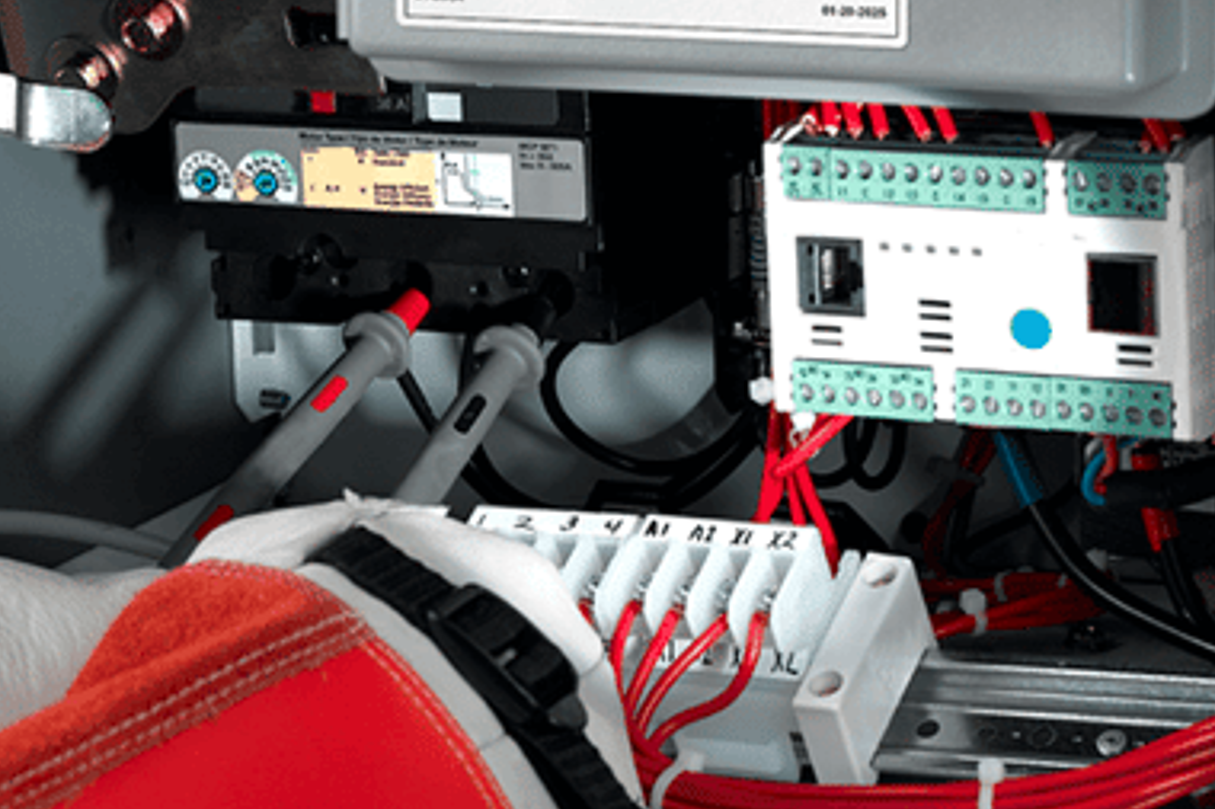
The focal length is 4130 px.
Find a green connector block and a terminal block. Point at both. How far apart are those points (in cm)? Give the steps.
Green connector block: at (916, 177), depth ~ 95.5 cm
Terminal block: at (740, 580), depth ~ 101.8 cm
Offset across the image ~ 10.0 cm
Depth offset = 101.8 - 95.5 = 6.3 cm
Distance = sqrt(offset across the image**2 + depth offset**2) = sqrt(10.0**2 + 6.3**2) = 11.8 cm
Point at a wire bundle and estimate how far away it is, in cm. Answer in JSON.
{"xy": [976, 804], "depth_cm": 93.5}
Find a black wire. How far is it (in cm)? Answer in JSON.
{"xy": [1133, 602], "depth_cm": 102.9}
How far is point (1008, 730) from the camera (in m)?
0.99
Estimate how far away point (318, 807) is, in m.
0.74
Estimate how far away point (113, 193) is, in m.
1.13
